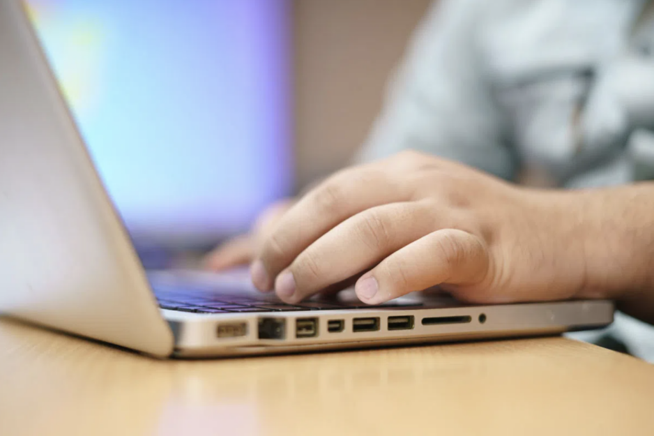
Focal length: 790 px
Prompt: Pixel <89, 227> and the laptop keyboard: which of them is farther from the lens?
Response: laptop keyboard

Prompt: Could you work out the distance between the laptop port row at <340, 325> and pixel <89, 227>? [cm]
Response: 11.7

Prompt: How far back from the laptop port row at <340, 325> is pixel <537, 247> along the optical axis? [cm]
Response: 7.9

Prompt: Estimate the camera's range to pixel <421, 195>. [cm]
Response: 42.8

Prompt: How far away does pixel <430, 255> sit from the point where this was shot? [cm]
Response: 38.2

